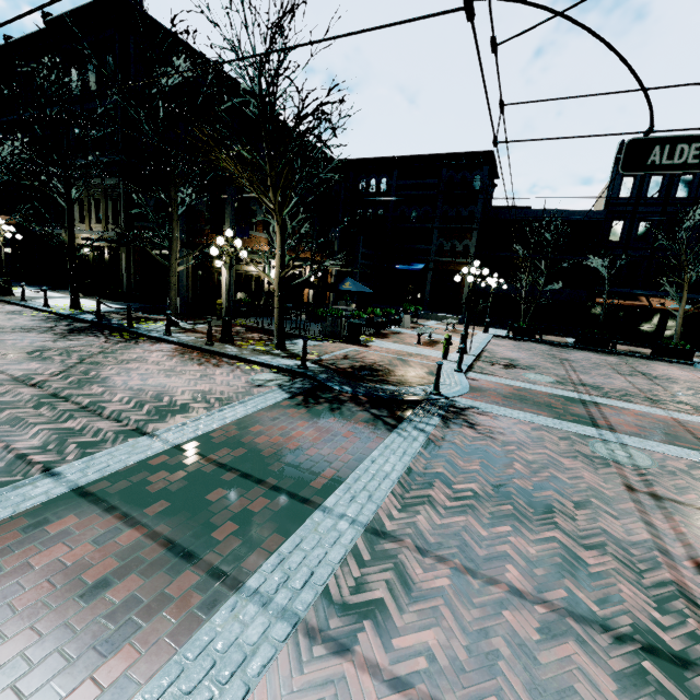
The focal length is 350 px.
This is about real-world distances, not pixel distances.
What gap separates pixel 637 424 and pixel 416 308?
608 inches

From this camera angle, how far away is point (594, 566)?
3.68 m

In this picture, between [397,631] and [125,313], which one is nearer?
[397,631]

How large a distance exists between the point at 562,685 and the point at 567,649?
0.33 metres

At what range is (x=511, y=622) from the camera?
295 centimetres

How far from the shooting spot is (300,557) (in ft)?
11.2

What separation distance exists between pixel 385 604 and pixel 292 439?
3135mm

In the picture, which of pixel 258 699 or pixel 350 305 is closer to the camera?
pixel 258 699

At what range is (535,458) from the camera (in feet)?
19.6

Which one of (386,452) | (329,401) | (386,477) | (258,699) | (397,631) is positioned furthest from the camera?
(329,401)

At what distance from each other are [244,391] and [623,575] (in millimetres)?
6847

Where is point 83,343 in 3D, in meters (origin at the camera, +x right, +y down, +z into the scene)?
(-7.97, -0.18, 10.47)

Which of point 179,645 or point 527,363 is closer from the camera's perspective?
point 179,645

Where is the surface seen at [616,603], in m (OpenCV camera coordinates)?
(2.47, 2.35, 3.25)

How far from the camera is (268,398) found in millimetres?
7504

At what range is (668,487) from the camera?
5.47 m

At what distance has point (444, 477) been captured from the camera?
5109 mm

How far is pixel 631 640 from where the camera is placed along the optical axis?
2906 millimetres

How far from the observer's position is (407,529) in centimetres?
394

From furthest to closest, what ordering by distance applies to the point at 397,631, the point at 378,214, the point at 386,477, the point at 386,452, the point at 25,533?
the point at 378,214
the point at 386,452
the point at 386,477
the point at 25,533
the point at 397,631

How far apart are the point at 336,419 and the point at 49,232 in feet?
48.5

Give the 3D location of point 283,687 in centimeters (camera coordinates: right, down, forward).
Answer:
(-44, 225, 233)

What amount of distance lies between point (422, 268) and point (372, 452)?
82.5ft
